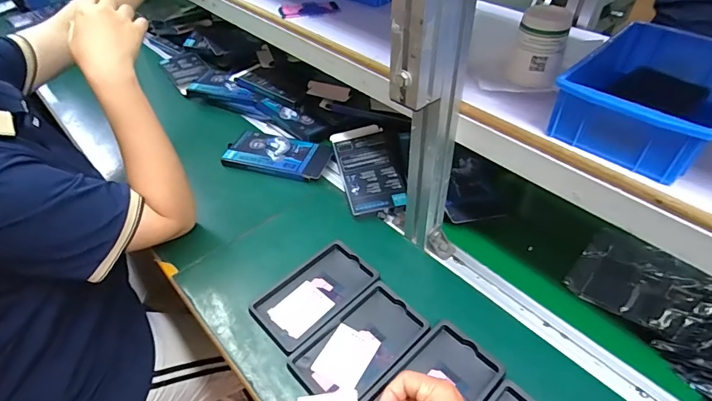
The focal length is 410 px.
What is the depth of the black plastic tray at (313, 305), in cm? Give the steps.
Endpoints: (267, 333), (357, 256)
Actual span: about 16.0 cm
Span in pixels = sqrt((357 - 267)^2 + (333 - 256)^2) = 118 px
Distance from the camera = focal length * actual span / span in pixels = 410 * 16.0 / 118 = 55.6 cm
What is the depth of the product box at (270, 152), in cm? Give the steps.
Endpoints: (227, 146), (326, 164)
Actual span: about 18.8 cm
Span in pixels = sqrt((326 - 227)^2 + (164 - 146)^2) = 101 px
Distance from the camera = focal length * actual span / span in pixels = 410 * 18.8 / 101 = 76.3 cm
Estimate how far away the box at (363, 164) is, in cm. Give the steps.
Endpoints: (363, 126), (384, 210)
Actual span: about 14.8 cm
Span in pixels = sqrt((384 - 363)^2 + (210 - 126)^2) = 87 px
Distance from the camera = focal length * actual span / span in pixels = 410 * 14.8 / 87 = 69.7 cm
